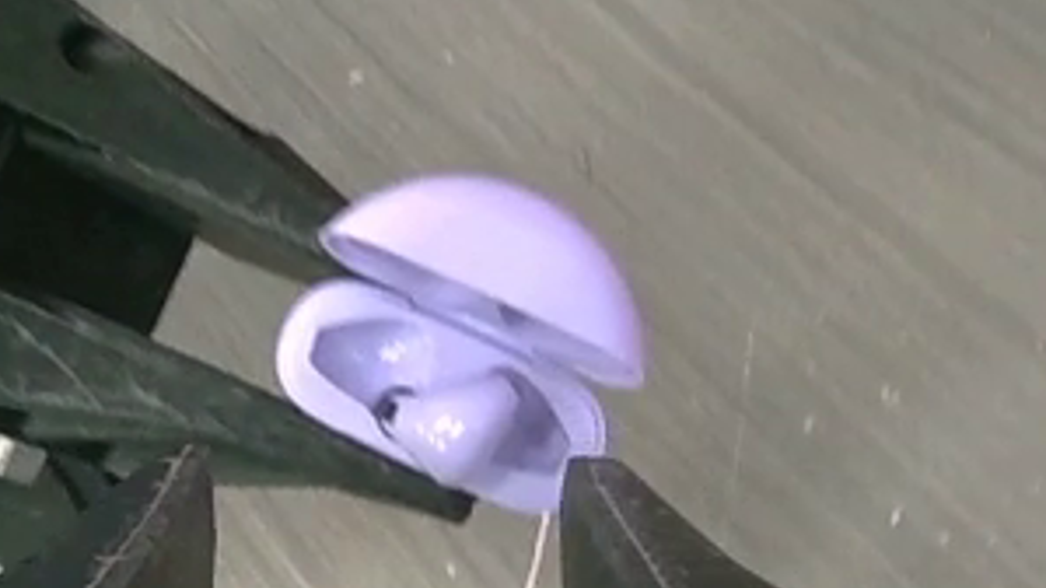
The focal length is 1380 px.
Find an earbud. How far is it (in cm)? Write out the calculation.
Position in the image: (449, 428)
Opposite edges: (392, 443), (516, 420)
Size in pixels = √((516 - 392)² + (443 - 420)²) = 126 px
Actual size ≈ 1.7 cm
Depth = focal length · actual size / size in pixels = 1380 · 1.7 / 126 = 18.6 cm
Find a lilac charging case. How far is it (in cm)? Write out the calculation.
Position in the image: (460, 358)
Opposite edges: (410, 462), (536, 193)
Size in pixels = √((536 - 410)² + (462 - 193)²) = 297 px
Actual size ≈ 4.1 cm
Depth = focal length · actual size / size in pixels = 1380 · 4.1 / 297 = 19.1 cm
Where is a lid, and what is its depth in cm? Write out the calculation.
Position in the image: (481, 250)
Opposite edges: (366, 198), (642, 327)
Size in pixels = √((642 - 366)² + (327 - 198)²) = 305 px
Actual size ≈ 4.0 cm
Depth = focal length · actual size / size in pixels = 1380 · 4.0 / 305 = 18.1 cm
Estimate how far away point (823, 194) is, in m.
0.406
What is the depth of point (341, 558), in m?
0.426
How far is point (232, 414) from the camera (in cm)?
20.3
